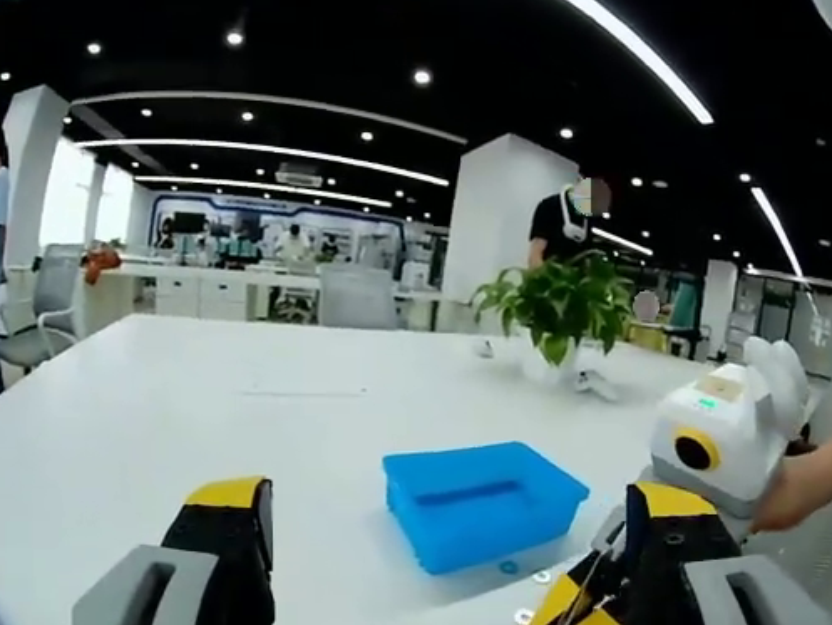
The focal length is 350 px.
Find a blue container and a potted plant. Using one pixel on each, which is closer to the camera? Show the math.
Blue container: at (469, 506), depth ≈ 32.4 cm
Potted plant: at (573, 300), depth ≈ 73.0 cm
Depths: 32.4 < 73.0
Closer to the camera: blue container
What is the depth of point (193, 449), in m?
0.304
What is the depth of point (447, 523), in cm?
29.3
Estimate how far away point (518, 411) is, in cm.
63.0
